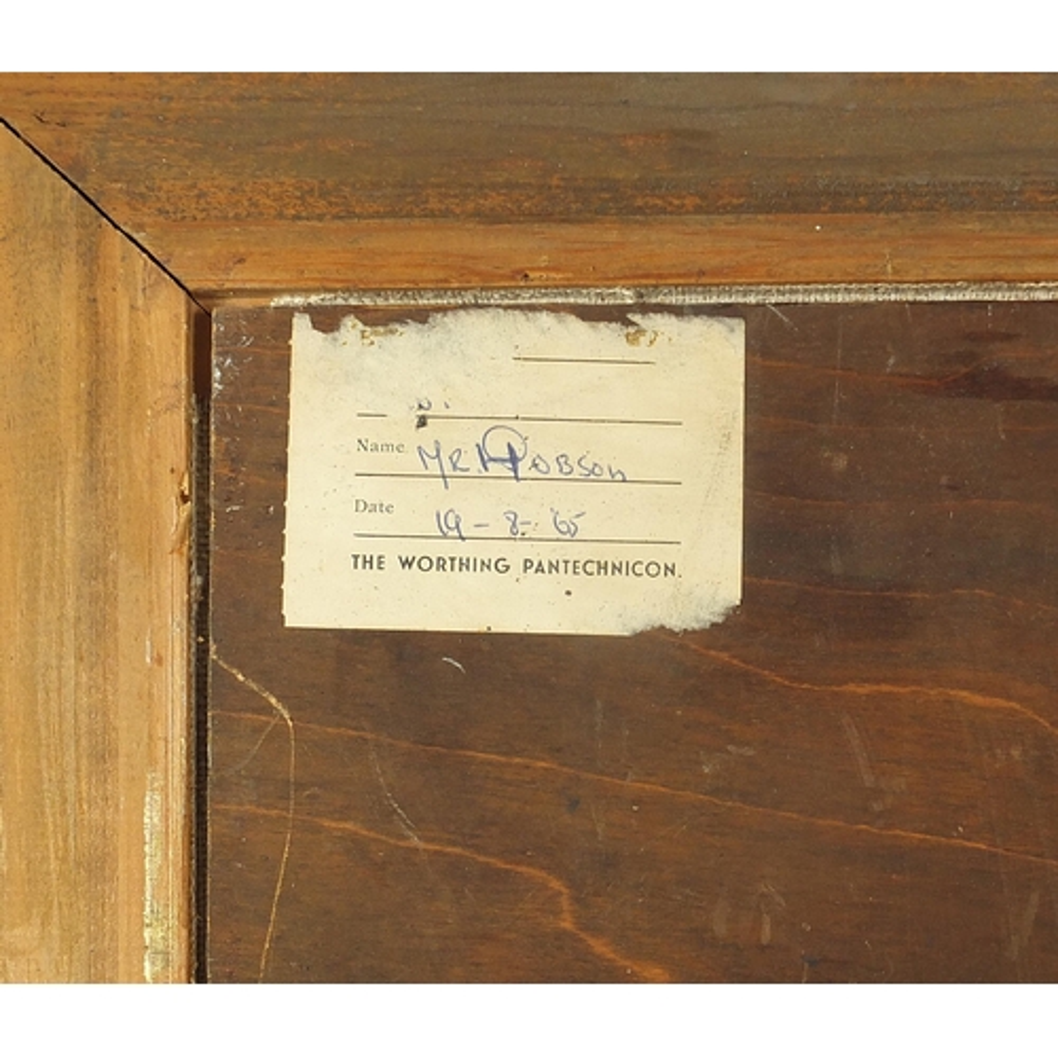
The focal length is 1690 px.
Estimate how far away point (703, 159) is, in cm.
29.8
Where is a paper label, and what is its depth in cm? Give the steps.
Position in the image: (517, 475)
Edges: (288, 483), (741, 466)
Apparent size = sqrt((741 - 288)**2 + (483 - 466)**2) = 453 px
Physical size ~ 8.0 cm
Distance = focal length * physical size / apparent size = 1690 * 8.0 / 453 = 29.8 cm
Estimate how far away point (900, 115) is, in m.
0.297
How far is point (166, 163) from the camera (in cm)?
30.0
